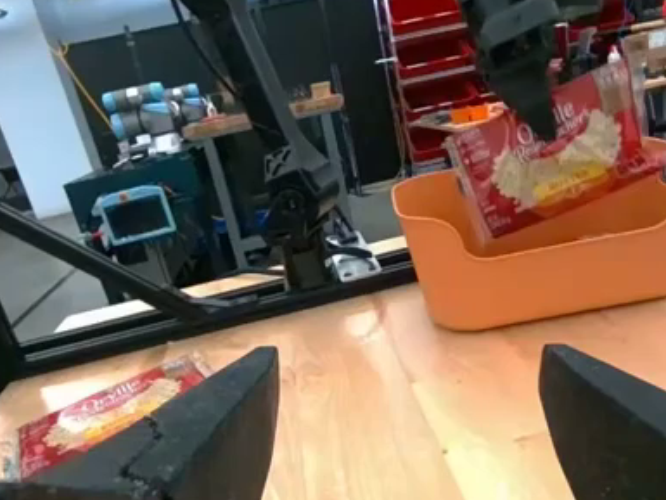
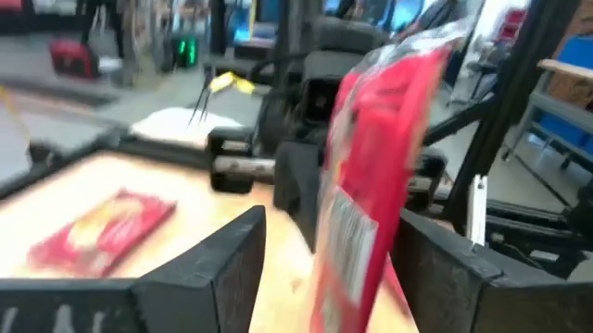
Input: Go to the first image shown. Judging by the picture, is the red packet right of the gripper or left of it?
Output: Left.
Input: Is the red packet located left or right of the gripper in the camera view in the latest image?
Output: Left.
